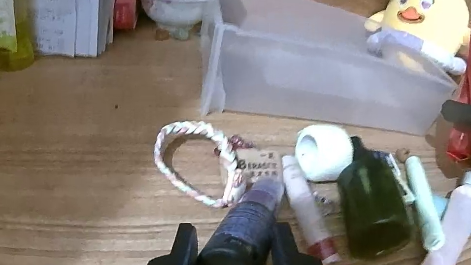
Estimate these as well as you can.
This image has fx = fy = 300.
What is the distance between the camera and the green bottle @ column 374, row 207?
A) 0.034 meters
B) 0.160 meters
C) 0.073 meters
B
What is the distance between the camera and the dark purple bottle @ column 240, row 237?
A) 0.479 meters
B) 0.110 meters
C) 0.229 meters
B
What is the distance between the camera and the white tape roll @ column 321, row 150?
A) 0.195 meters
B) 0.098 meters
A
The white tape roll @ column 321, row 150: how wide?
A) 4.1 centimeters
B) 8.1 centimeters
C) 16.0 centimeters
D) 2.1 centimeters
A
